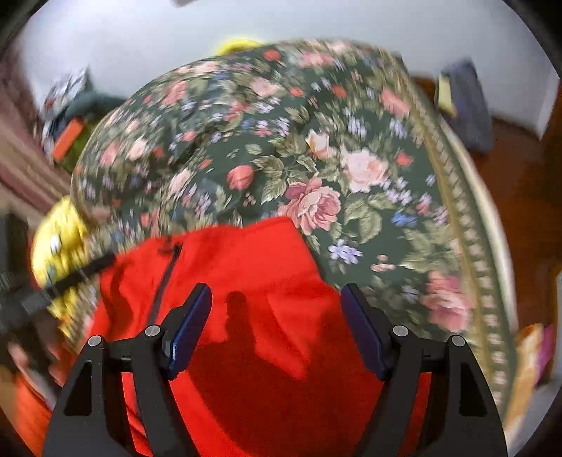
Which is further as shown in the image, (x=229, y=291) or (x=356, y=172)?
(x=356, y=172)

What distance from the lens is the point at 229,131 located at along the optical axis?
0.259 meters

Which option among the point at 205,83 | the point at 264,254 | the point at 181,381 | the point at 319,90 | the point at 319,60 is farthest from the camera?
the point at 205,83

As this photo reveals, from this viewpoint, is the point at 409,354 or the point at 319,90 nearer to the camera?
the point at 409,354

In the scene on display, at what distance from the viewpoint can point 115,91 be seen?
937mm

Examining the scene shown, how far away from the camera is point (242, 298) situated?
0.138m

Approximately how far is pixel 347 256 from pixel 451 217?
12.9cm

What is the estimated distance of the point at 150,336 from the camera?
0.067m

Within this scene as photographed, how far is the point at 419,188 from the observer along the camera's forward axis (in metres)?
0.195

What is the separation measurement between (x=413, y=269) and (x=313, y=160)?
148mm

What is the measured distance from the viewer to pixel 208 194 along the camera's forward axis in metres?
0.216

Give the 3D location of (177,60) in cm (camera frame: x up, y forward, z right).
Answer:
(95.6, 82.7, -54.0)

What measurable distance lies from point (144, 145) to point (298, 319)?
0.357m

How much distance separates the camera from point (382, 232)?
0.185 meters

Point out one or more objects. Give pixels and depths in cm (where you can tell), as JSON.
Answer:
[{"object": "floral bedspread", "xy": [316, 158], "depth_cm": 22.1}, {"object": "yellow printed blanket", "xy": [60, 243]}]

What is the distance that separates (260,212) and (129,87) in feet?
4.942

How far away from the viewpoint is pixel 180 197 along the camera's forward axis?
0.787 feet

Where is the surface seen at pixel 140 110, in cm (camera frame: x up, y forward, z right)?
(24.2, 32.1, -26.7)
